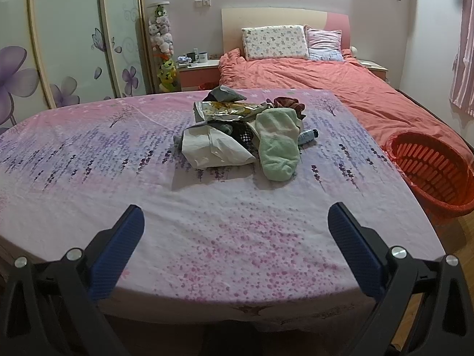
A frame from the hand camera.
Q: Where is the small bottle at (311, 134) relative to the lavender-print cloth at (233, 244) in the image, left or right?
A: right
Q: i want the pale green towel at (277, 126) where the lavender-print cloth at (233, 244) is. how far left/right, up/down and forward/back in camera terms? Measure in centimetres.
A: left by 6.7cm / down by 14.0cm / back by 11.1cm
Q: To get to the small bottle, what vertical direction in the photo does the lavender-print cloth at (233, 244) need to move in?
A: up
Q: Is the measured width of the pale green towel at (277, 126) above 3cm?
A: yes
